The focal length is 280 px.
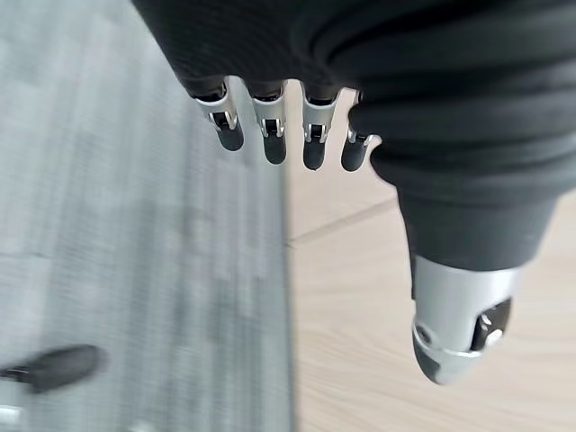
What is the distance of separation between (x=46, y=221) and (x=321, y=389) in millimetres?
633

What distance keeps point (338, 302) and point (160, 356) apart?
0.374 metres

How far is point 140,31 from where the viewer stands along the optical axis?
0.713m

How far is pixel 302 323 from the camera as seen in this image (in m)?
0.673

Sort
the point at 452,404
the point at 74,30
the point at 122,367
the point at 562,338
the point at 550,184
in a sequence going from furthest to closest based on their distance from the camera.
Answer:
the point at 74,30 → the point at 122,367 → the point at 452,404 → the point at 562,338 → the point at 550,184

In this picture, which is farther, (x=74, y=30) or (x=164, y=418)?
(x=74, y=30)

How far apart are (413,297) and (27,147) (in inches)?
28.76

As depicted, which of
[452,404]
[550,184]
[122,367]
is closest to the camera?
[550,184]

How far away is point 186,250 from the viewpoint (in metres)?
0.646

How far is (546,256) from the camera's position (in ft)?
1.002

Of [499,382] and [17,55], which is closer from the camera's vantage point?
[499,382]

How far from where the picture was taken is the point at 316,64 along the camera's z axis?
0.211ft

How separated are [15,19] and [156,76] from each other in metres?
0.279

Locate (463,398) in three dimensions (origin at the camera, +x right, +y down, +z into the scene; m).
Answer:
(0.219, 0.216, 0.367)

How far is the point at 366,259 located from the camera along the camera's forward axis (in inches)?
20.35

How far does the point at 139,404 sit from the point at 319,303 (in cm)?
39.5

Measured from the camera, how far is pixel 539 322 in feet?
1.006

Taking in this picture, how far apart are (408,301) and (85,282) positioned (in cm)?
57.6

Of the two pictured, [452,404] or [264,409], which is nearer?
[452,404]

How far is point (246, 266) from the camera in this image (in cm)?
71.7

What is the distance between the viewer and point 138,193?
0.621 meters

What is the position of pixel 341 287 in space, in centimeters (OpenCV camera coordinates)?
(9.6, 11.3, 57.0)

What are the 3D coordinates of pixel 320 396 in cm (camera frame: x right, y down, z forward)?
(5.7, 35.2, 60.5)
